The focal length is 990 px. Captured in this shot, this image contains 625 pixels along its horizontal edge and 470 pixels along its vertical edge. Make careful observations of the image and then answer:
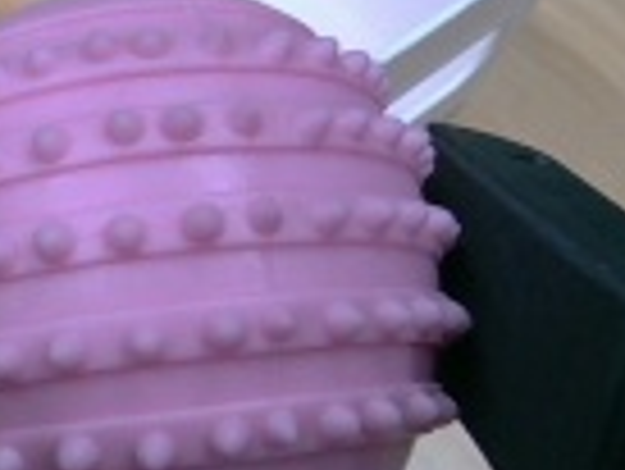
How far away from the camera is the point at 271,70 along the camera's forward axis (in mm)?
82

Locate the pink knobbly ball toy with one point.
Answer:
(143,294)

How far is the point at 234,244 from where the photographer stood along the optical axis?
2.86 inches

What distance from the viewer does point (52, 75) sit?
0.07m

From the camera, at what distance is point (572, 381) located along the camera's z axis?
0.276 ft

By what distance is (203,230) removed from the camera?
7.1 centimetres

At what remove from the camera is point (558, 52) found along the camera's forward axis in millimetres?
421

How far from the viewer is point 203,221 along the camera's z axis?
2.81 inches
